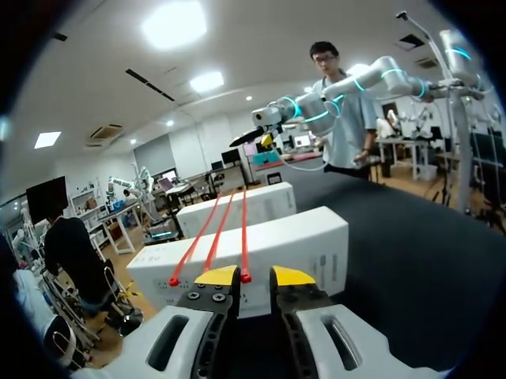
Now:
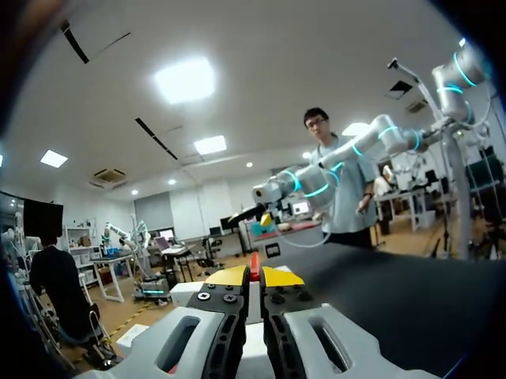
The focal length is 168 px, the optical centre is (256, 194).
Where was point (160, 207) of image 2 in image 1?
[160, 150]
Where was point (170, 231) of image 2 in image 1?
[172, 172]
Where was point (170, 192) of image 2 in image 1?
[169, 133]
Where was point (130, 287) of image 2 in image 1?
[139, 236]
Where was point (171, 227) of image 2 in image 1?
[173, 168]
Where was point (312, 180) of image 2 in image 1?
[312, 106]
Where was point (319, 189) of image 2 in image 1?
[318, 115]
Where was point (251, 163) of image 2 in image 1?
[250, 97]
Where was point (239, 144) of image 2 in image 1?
[238, 78]
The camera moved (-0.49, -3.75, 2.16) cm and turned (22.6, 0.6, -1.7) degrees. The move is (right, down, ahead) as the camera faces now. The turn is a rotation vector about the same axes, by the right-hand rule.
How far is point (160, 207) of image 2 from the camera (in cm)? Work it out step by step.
Match in image 1: (160, 150)
Lens distortion: too large to triangulate
Depth ≈ 512.4 cm
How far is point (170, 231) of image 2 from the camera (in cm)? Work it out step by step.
Match in image 1: (172, 172)
Lens distortion: too large to triangulate
Depth ≈ 500.9 cm
